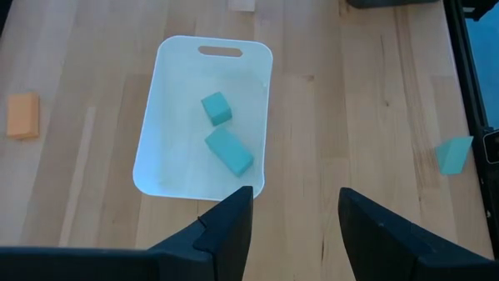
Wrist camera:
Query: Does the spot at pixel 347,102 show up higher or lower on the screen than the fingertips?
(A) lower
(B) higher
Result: (B) higher
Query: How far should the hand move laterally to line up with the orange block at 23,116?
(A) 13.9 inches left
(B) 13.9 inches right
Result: (A) 13.9 inches left
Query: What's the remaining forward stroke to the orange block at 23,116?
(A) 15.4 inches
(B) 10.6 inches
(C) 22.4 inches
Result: (B) 10.6 inches
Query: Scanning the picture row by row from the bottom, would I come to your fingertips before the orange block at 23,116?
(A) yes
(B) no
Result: (A) yes
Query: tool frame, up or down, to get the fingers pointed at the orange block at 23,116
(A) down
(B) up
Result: (A) down
